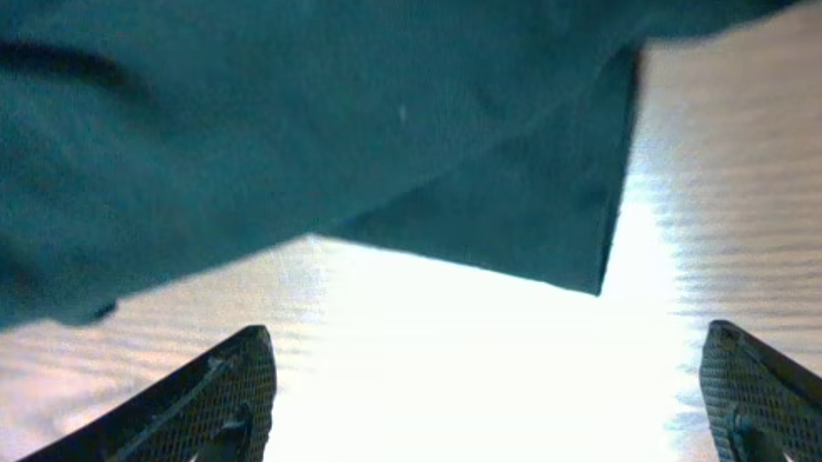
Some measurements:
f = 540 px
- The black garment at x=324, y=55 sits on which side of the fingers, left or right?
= left
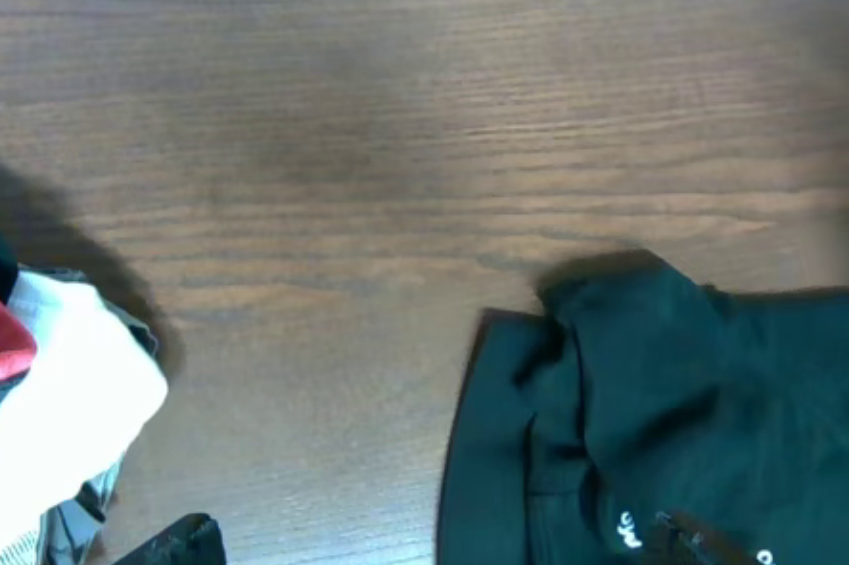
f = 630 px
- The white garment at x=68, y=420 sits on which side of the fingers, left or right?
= left
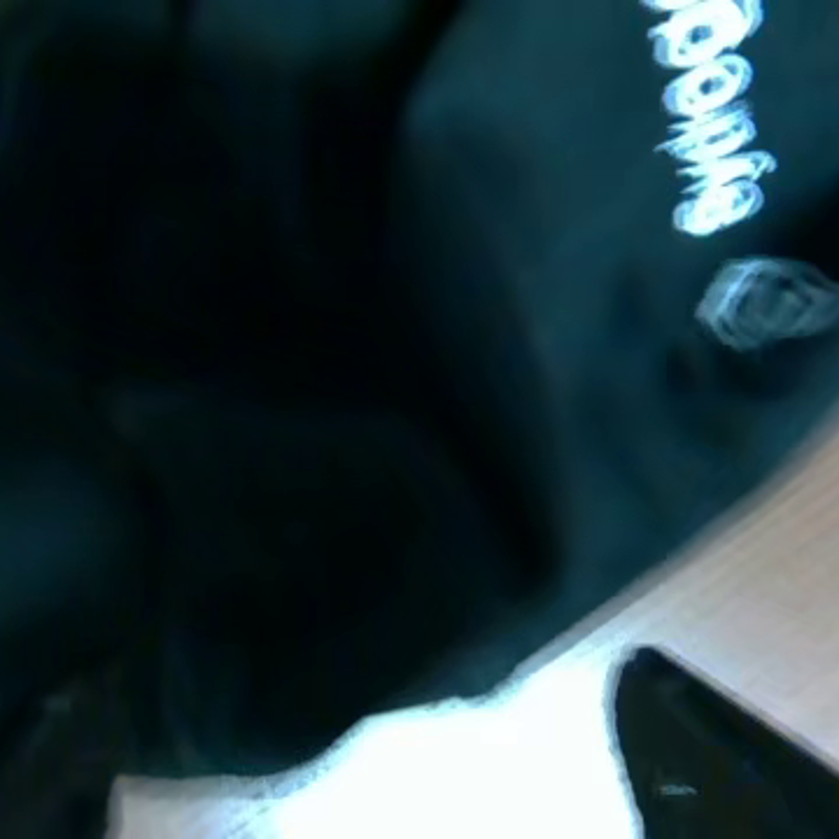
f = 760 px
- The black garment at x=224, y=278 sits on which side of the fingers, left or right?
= left
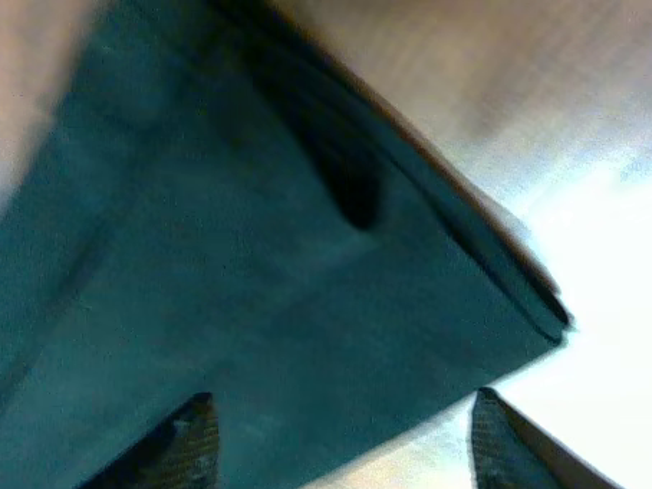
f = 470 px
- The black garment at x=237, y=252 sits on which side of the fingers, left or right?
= left
